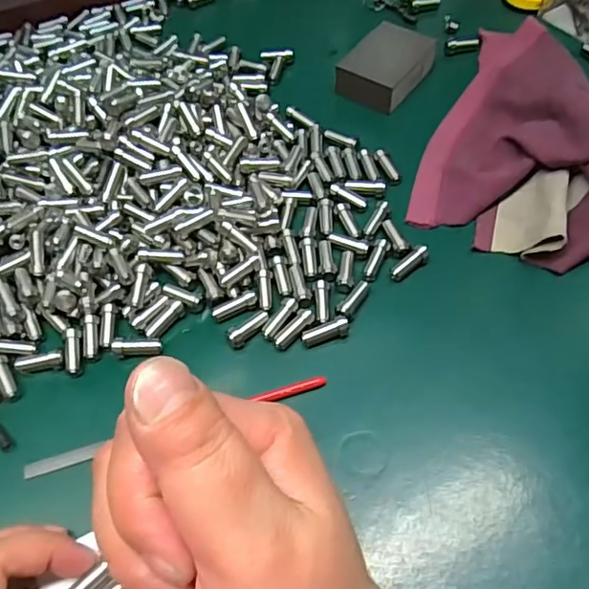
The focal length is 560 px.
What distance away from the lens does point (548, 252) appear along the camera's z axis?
1.112 ft

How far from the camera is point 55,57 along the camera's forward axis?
0.47 metres

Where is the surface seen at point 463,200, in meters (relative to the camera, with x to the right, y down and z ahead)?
(0.111, -0.062, 0.372)

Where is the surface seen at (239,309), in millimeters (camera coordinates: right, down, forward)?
(-32, 9, 333)

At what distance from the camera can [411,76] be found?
1.407 ft

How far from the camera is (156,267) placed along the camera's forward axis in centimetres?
35.2

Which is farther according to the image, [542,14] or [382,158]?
[542,14]

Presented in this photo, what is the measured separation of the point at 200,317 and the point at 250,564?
0.719ft

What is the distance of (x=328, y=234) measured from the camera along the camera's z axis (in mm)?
360

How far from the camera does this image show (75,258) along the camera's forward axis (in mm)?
345

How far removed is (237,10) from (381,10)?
0.440 ft

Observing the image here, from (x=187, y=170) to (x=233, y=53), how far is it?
6.08 inches

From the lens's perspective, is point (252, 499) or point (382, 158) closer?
point (252, 499)

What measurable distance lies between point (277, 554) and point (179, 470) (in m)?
0.03

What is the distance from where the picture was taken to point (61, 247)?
345 millimetres

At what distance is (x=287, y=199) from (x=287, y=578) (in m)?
0.27

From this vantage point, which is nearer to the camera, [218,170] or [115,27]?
[218,170]

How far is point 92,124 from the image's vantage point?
39.5 centimetres

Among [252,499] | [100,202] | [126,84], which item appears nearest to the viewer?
[252,499]

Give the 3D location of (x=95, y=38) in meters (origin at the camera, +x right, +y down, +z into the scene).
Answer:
(-0.174, -0.223, 0.491)

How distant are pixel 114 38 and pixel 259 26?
0.13m

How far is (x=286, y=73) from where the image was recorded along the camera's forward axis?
1.560 feet

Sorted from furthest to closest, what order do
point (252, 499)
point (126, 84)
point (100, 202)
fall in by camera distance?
point (126, 84) > point (100, 202) > point (252, 499)
